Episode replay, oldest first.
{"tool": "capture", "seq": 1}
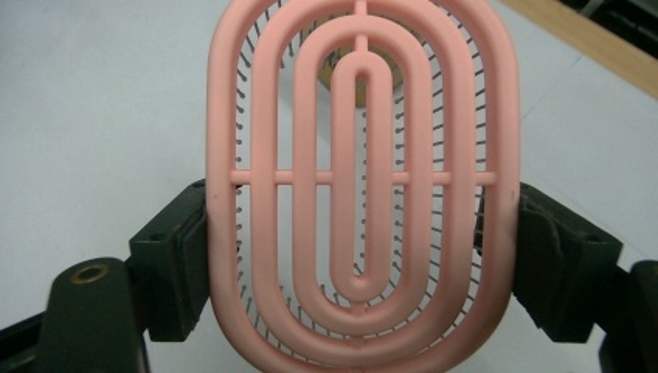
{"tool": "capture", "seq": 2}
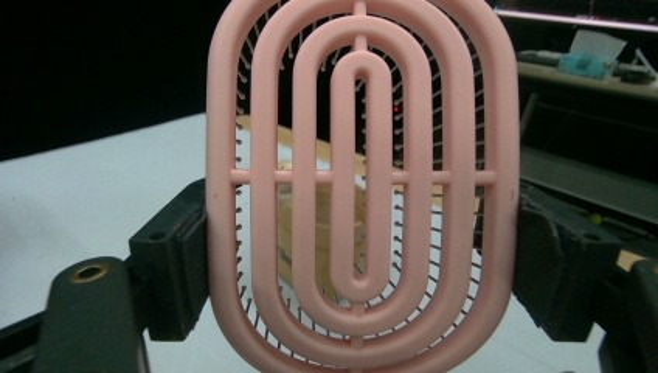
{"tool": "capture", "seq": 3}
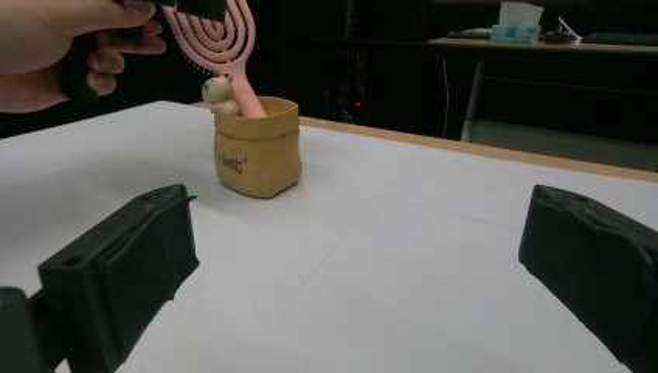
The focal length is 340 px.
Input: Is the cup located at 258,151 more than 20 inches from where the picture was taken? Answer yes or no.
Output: no
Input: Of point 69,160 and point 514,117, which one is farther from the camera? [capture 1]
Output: point 69,160
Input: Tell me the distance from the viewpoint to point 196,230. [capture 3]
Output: about 10.4 inches
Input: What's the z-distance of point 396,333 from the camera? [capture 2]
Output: about 3.1 inches
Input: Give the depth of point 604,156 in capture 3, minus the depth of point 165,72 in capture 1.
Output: 45.7 inches
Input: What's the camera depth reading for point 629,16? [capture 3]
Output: about 56.0 inches
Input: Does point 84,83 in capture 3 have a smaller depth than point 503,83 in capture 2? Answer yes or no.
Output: no
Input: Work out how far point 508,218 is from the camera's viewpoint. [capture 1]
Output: about 2.8 inches
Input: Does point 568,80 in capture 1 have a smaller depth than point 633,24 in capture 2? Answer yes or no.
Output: yes
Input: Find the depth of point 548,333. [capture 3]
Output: about 6.9 inches
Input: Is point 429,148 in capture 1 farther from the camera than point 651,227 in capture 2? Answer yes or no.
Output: no
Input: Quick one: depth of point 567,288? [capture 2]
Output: about 2.5 inches
